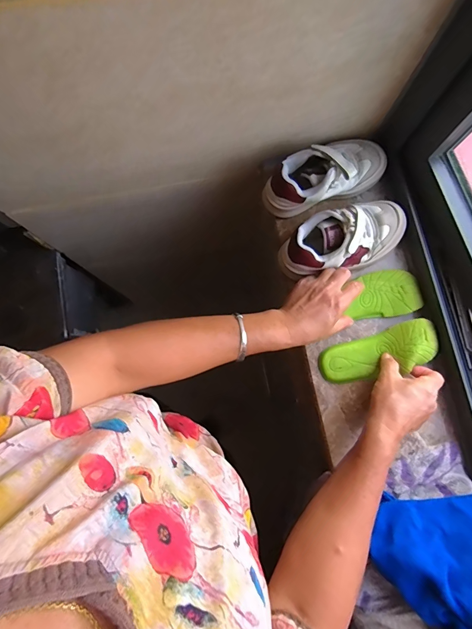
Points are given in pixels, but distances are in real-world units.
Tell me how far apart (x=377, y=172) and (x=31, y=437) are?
1.806 feet

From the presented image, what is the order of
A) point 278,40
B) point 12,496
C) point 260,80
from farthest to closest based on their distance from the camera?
1. point 260,80
2. point 278,40
3. point 12,496

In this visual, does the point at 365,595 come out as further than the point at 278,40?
Yes

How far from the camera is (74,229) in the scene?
2.226 ft

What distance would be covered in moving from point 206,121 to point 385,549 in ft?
1.908

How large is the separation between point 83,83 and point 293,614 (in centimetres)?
58.0

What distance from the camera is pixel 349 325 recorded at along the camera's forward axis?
0.510 m

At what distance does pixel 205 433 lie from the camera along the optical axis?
493mm

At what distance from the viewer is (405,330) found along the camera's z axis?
49.8cm

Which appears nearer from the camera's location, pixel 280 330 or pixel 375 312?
pixel 280 330

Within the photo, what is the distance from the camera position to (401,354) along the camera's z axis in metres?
0.487

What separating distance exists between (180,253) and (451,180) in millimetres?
563

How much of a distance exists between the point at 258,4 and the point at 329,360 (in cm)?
41.8

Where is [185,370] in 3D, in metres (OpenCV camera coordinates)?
(-0.061, 0.066, 0.402)

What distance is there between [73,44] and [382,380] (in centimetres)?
49.9

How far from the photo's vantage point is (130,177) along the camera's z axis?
53.3 centimetres

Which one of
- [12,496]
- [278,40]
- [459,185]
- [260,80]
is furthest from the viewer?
[459,185]

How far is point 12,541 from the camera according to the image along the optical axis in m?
0.170

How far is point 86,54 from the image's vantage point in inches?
12.93

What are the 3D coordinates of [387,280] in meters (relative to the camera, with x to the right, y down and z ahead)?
(0.233, -0.052, 0.520)

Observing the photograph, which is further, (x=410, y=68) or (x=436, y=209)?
(x=436, y=209)

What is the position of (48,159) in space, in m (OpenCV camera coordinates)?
(-0.256, -0.211, 0.458)

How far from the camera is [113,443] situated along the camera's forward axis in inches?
10.04
